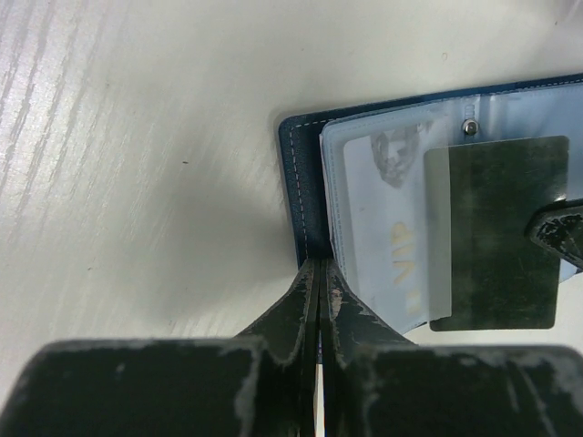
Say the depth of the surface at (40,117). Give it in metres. About 0.112 metres from the camera.
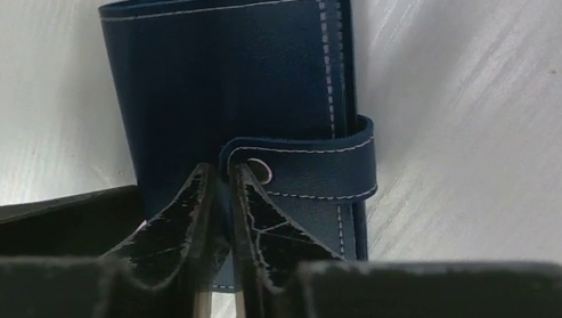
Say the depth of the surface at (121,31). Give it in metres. About 0.149 metres from the camera.
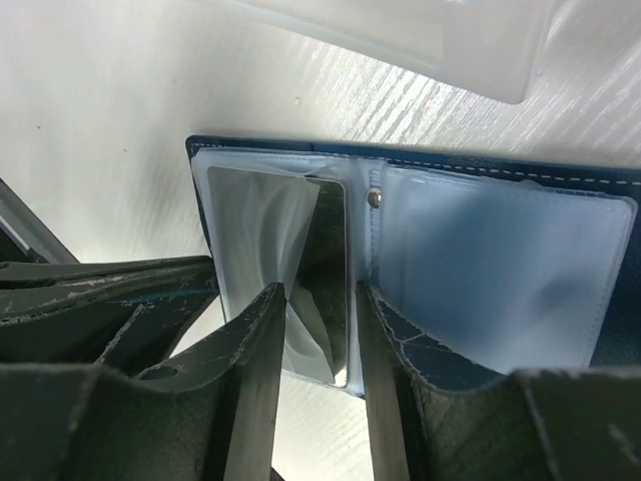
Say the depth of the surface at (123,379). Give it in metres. About 0.040 metres from the camera.
